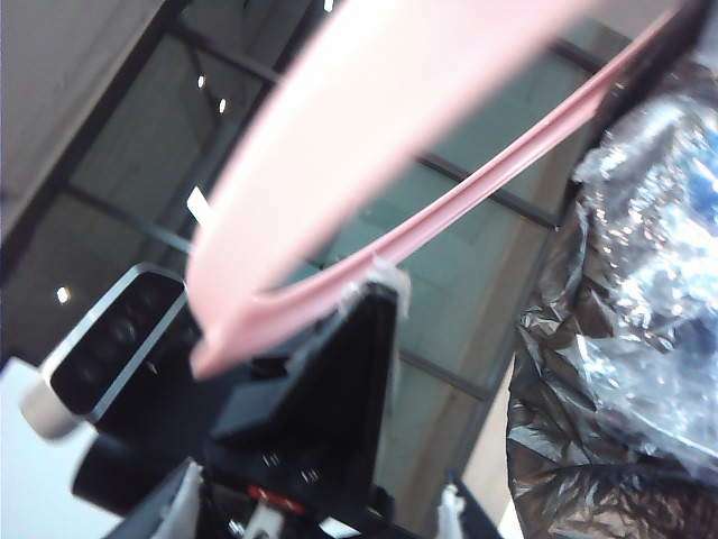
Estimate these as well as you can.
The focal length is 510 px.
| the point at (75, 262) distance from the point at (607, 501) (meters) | 3.32 |
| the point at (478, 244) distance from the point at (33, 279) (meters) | 2.49 |
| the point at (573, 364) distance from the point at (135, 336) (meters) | 0.16 |
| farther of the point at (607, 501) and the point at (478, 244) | point at (478, 244) |
